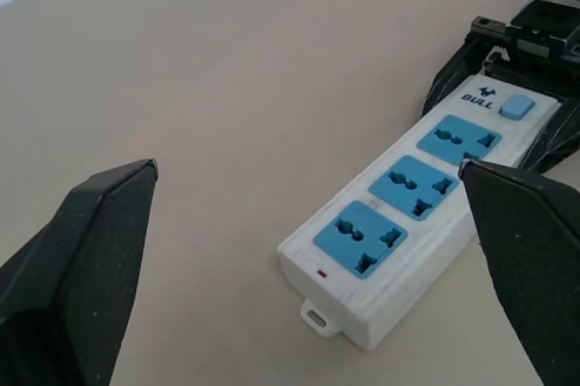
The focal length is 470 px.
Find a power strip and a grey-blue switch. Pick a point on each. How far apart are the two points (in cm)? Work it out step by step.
Power strip: pixel (361, 262), depth ≈ 21.6 cm
Grey-blue switch: pixel (517, 105), depth ≈ 26.0 cm
Offset in the image plane ≈ 12.5 cm
Depth offset = 26.0 − 21.6 = 4.4 cm
Distance = √(offset in the image plane² + depth offset²) = √(12.5² + 4.4²) = 13.3 cm
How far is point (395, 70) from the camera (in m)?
0.360
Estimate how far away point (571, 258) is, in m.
0.067
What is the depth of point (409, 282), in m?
0.210
